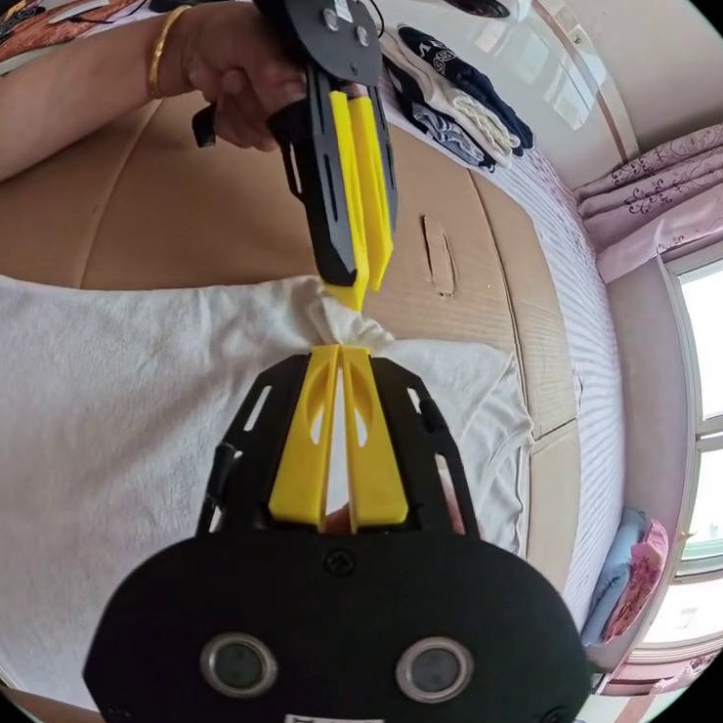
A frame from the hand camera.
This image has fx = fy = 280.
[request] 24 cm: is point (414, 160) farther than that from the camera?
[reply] yes
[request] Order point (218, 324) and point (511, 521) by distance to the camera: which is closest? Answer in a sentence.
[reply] Between point (218, 324) and point (511, 521), the one more in the foreground is point (218, 324).
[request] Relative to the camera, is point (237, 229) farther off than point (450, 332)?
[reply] no
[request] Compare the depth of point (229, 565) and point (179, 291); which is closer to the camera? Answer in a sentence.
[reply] Between point (229, 565) and point (179, 291), the one closer to the camera is point (229, 565).
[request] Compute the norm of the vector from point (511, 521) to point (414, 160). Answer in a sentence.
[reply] distance from point (511, 521) to point (414, 160) is roughly 69.6 cm
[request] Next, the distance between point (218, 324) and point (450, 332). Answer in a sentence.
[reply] Point (218, 324) and point (450, 332) sit about 31.5 cm from each other.
